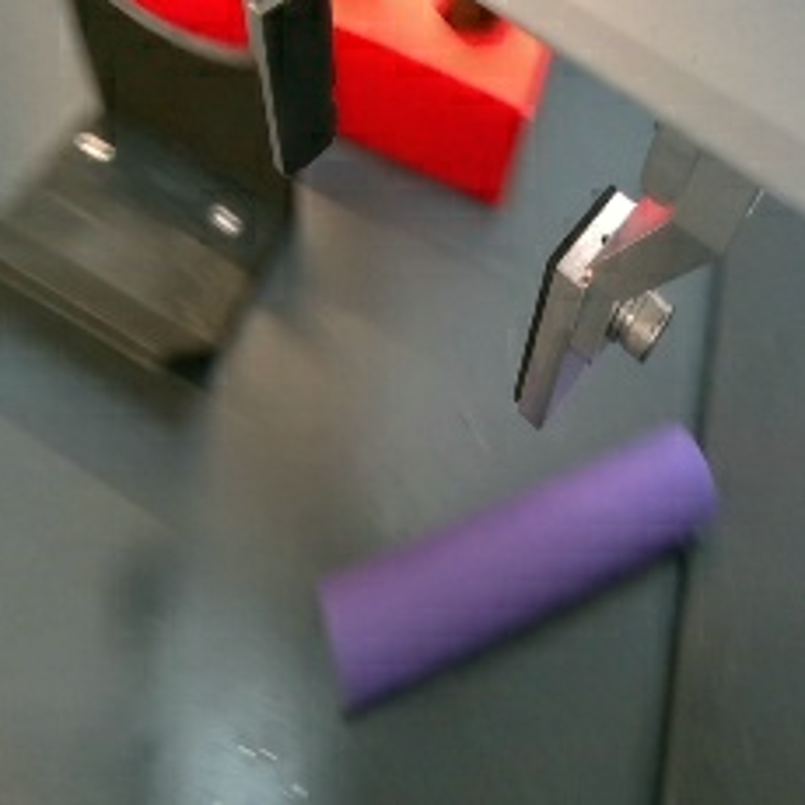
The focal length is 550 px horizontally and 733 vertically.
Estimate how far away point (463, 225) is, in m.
0.289
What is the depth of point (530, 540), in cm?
18.8
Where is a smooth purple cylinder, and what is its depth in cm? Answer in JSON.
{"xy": [397, 621], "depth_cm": 17.2}
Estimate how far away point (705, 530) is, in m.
0.218
